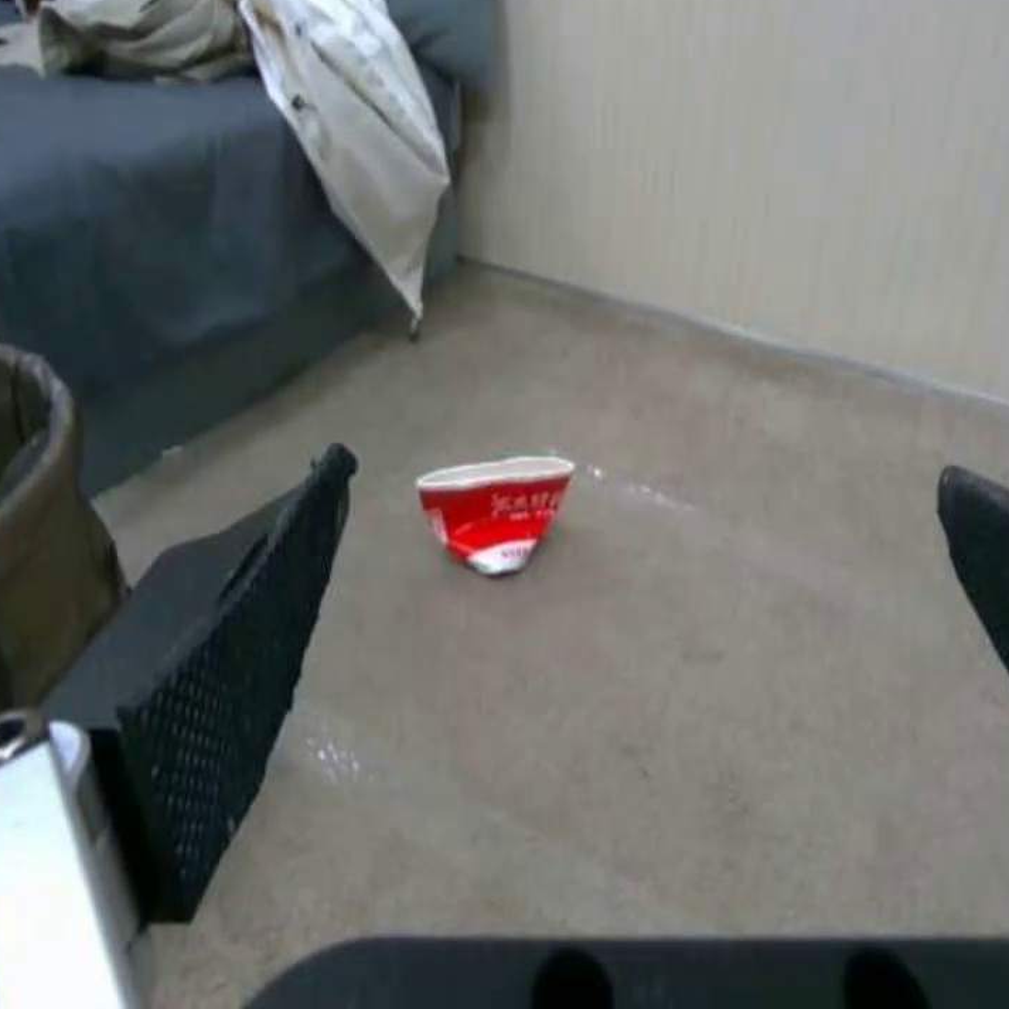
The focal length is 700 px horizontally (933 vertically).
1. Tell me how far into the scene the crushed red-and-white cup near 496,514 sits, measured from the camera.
0.723 m
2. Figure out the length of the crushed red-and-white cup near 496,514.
0.132 m
